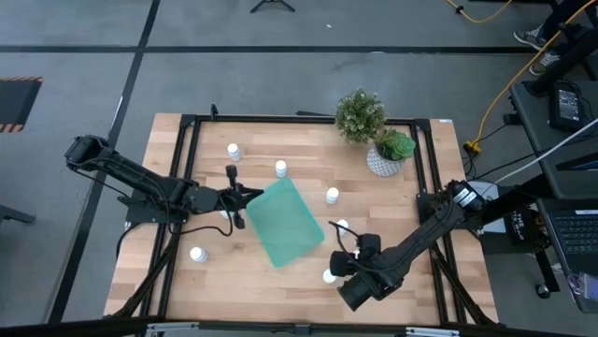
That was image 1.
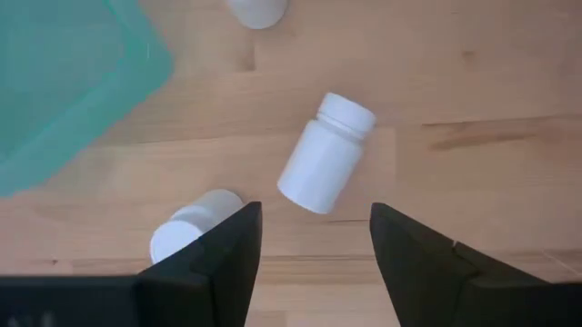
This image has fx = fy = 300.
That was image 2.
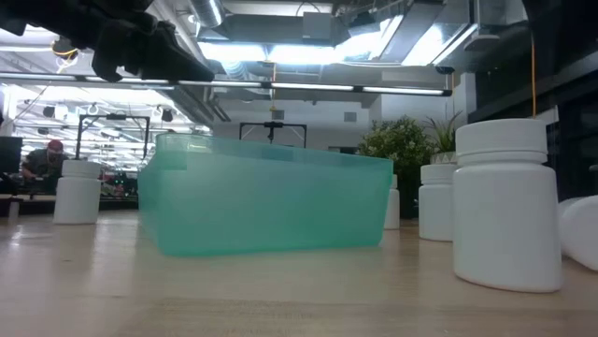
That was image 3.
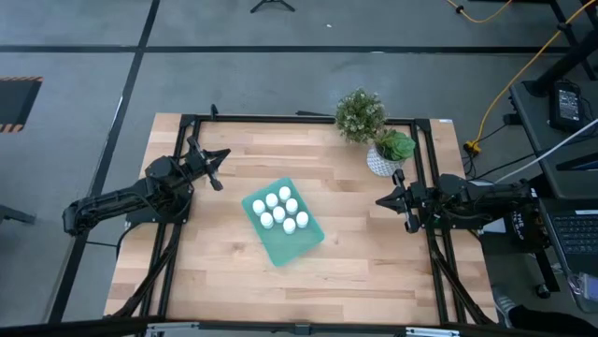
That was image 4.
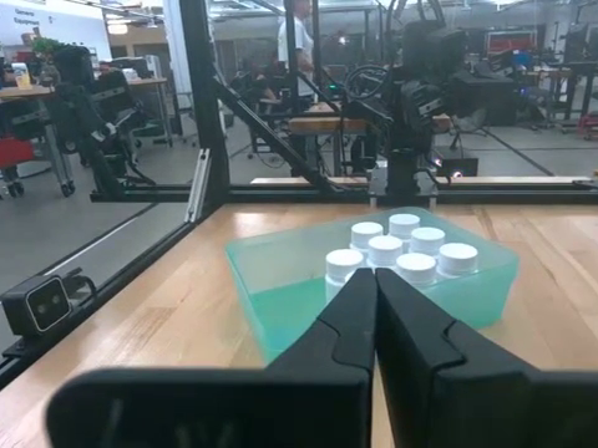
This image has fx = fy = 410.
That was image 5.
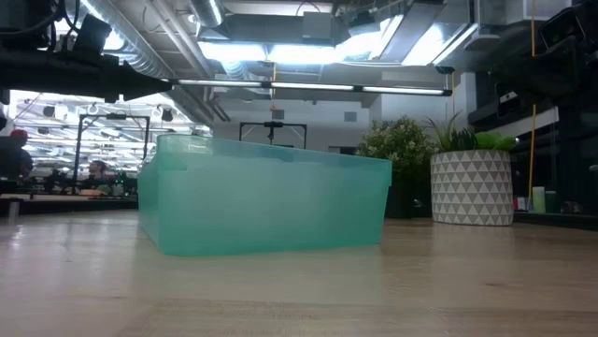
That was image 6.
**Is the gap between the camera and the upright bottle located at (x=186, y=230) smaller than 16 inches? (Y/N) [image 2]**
Y.

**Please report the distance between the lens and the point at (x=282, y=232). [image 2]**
8.9 inches or so.

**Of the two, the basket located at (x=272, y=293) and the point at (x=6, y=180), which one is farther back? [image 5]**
The point at (x=6, y=180) sits farther back.

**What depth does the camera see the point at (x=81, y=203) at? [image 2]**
Its depth is about 10.3 inches.

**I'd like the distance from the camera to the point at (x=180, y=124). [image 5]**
183.8 inches from the camera.

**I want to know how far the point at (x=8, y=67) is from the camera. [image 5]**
Its depth is about 138.3 inches.

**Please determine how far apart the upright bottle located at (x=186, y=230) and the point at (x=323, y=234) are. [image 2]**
Best guess: 4.0 inches.

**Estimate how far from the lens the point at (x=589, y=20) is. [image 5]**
155.2 inches or so.

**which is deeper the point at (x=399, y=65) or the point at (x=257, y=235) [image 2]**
The more distant is the point at (x=399, y=65).

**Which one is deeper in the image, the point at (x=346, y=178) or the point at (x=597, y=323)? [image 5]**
Looks like the point at (x=346, y=178).

